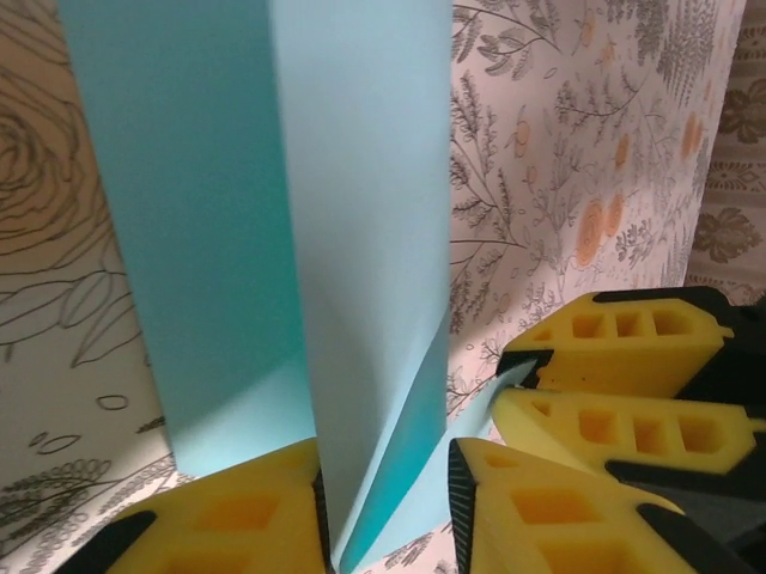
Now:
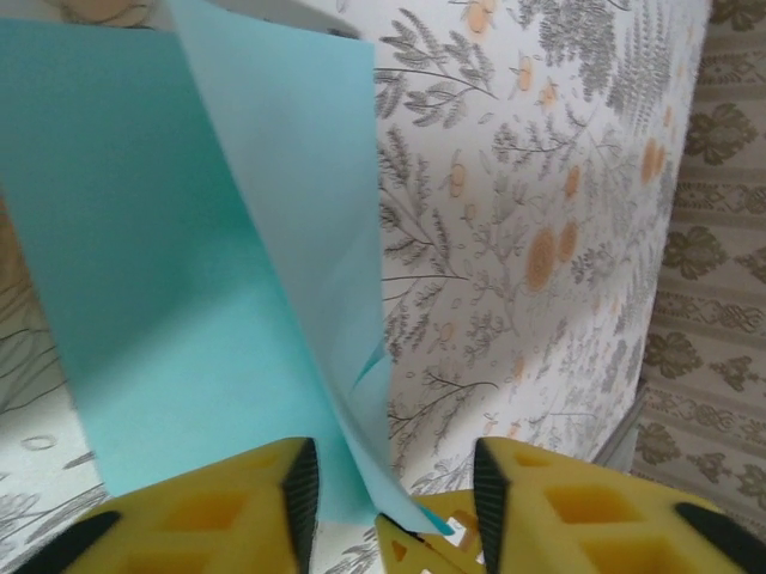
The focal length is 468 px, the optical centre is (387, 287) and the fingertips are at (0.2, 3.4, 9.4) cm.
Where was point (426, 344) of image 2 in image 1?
[486, 315]
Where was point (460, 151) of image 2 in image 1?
[525, 107]
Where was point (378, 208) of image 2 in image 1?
[449, 162]
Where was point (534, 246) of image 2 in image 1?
[585, 218]
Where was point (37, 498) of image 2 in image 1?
[110, 464]
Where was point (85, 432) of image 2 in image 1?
[158, 392]
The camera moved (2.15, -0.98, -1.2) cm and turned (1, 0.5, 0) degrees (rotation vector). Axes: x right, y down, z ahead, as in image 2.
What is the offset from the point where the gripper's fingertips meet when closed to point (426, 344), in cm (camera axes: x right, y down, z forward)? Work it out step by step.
Match in image 1: (486, 315)
Lens distortion: small
Corrected for the turn = (486, 315) rotated by (-1, -0.5, 0) degrees = (482, 323)
Disparity in x = 482 - 426 = 56 px
Pixels from centre = 482 - 387 = 95 px
Depth = (focal length · move right - pixels from centre · move ahead) / disparity = (468 · 2.15 - 95 · (-1.2)) / 56 = (1006.2 - (-114)) / 56 = 1120.2 / 56 = 20.0 cm
Right of the camera = (x - centre x) · depth / focal length = (426 - 387) · 20.0 / 468 = 1.7 cm
Down from the camera = (y - centre y) · depth / focal length = (344 - 287) · 20.0 / 468 = 2.4 cm
From the fingertips = (right, down, depth) - fingertips = (1.7, 2.4, 20.0) - (0.2, 3.4, 9.4) = (1.5, -1.0, 10.6) cm
Would closing now pinch that exact spot? no
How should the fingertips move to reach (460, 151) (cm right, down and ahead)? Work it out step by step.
Match in image 1: (525, 107)
Lens distortion: small
Corrected for the turn = (525, 107) rotated by (-1, -0.5, 0) degrees = (520, 117)
Disparity in x = 520 - 460 = 60 px
Pixels from centre = 520 - 387 = 133 px
Depth = (focal length · move right - pixels from centre · move ahead) / disparity = (468 · 2.15 - 133 · (-1.2)) / 60 = (1006.2 - (-159.6)) / 60 = 1165.8 / 60 = 19.4 cm
Right of the camera = (x - centre x) · depth / focal length = (460 - 387) · 19.4 / 468 = 3.0 cm
Down from the camera = (y - centre y) · depth / focal length = (151 - 287) · 19.4 / 468 = -5.6 cm
From the fingertips = (right, down, depth) - fingertips = (3.0, -5.6, 19.4) - (0.2, 3.4, 9.4) = (2.8, -9.0, 10.0) cm
Would closing now pinch that exact spot? no
